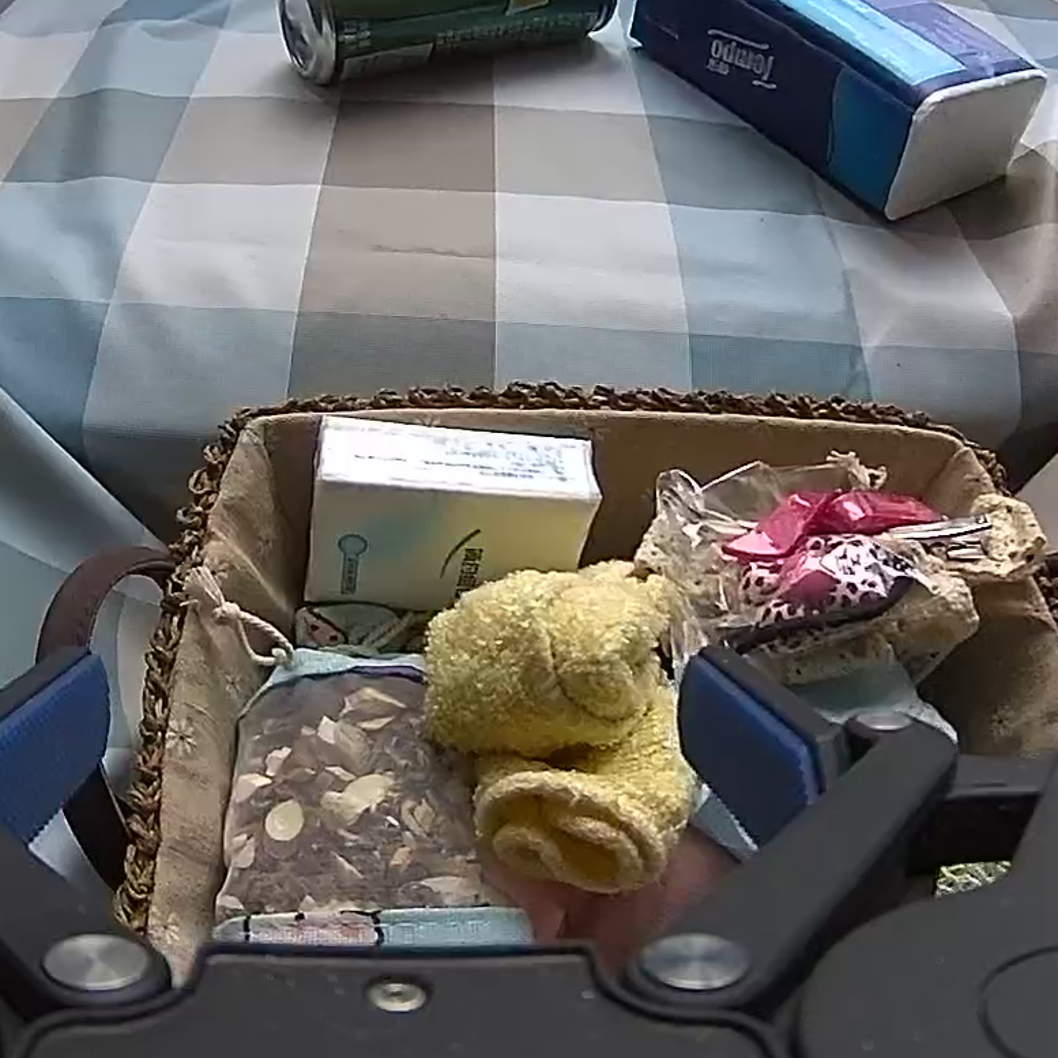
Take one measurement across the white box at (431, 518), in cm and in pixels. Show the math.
Actual size ≈ 7.3 cm
Edge pixels: (312, 509), (589, 531)
Size in the image = √((589 − 312)² + (531 − 509)²) = 278 px
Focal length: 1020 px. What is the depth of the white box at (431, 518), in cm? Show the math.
Depth = focal length × actual size / size in the image = 1020 × 7.3 / 278 = 26.8 cm
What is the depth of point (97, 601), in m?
0.212
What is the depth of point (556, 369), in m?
0.311
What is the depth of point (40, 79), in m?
0.415
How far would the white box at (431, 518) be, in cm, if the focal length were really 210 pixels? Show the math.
Depth = focal length × actual size / size in the image = 210 × 7.3 / 278 = 5.5 cm
